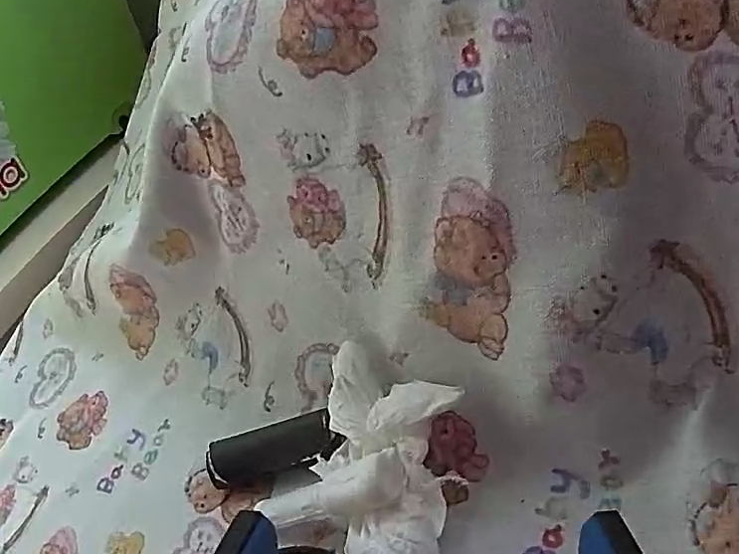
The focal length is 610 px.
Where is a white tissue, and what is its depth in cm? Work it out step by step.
Pixel: (377, 485)
Endpoints: (344, 550), (416, 382)
Apparent size = sqrt((416 - 344)**2 + (550 - 382)**2) = 183 px
Actual size ~ 5.2 cm
Depth = focal length * actual size / apparent size = 610 * 5.2 / 183 = 17.3 cm
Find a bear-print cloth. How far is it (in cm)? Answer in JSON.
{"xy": [730, 86], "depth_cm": 10.5}
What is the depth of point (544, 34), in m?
0.116
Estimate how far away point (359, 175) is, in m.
0.167
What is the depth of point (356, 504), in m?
0.162
